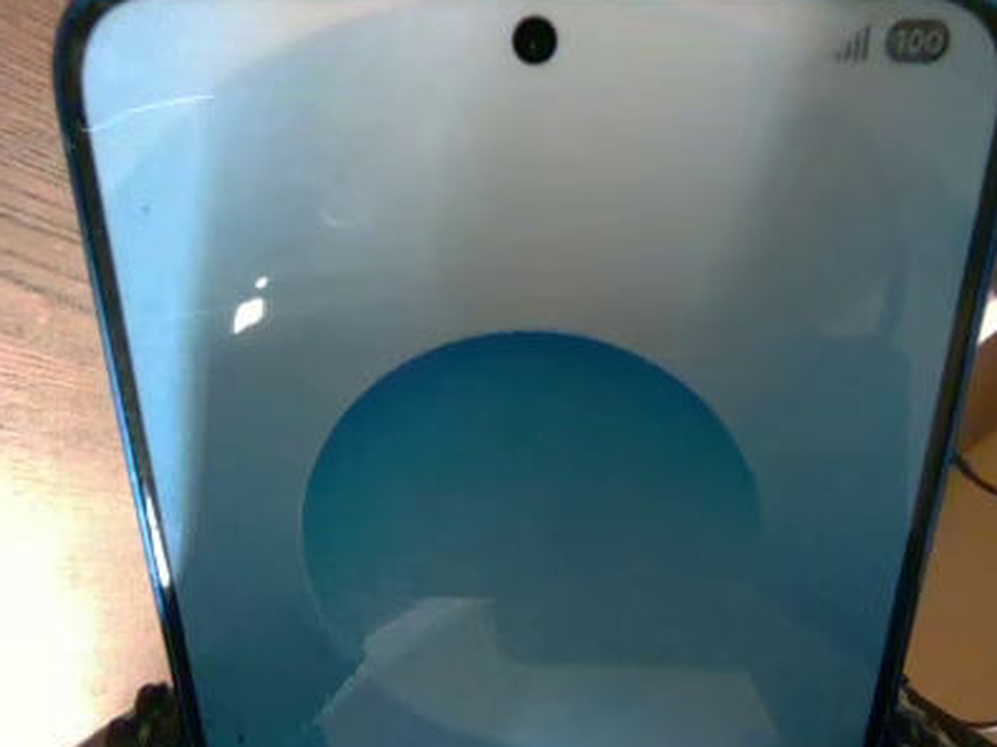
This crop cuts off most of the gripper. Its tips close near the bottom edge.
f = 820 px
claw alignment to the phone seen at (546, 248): Right: 0.002 m and up: 0.057 m.
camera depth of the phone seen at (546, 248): 0.067 m.
